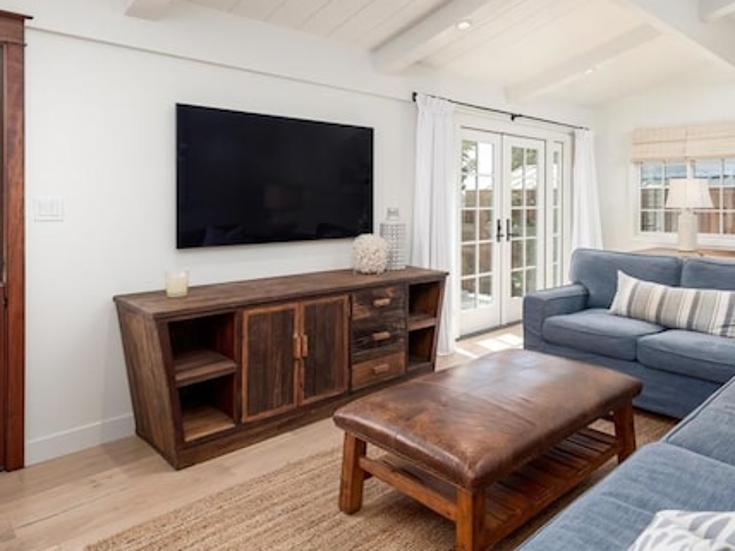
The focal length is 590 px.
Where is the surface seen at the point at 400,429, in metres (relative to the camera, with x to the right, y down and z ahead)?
(0.12, 0.52, 1.97)

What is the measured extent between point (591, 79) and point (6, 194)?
4.77 m

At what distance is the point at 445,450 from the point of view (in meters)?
1.81

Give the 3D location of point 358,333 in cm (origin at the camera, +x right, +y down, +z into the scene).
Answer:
(-5, 34, 347)

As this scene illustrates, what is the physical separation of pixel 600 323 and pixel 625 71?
3033 millimetres

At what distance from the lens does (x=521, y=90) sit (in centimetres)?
504

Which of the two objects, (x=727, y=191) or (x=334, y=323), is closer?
(x=334, y=323)

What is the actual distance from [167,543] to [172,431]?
2.11 feet

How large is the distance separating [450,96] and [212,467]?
10.6 feet

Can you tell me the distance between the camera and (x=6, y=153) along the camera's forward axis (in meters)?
2.71

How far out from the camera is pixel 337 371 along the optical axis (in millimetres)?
3375

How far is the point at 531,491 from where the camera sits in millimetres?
2022

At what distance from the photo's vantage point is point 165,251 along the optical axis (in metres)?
3.27

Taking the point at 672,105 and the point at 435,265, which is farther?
the point at 672,105

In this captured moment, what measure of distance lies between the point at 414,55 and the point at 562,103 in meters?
2.54

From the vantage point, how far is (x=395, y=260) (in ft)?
13.4

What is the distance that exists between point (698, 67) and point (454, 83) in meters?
2.64

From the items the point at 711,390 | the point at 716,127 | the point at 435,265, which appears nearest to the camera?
the point at 711,390

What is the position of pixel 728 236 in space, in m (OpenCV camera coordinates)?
(3.60, -0.40, 5.54)

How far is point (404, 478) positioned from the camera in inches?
81.4

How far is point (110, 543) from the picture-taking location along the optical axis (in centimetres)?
218

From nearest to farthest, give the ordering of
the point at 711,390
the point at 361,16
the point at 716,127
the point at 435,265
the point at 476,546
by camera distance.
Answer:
1. the point at 476,546
2. the point at 711,390
3. the point at 361,16
4. the point at 435,265
5. the point at 716,127

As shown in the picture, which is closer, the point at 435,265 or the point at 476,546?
the point at 476,546
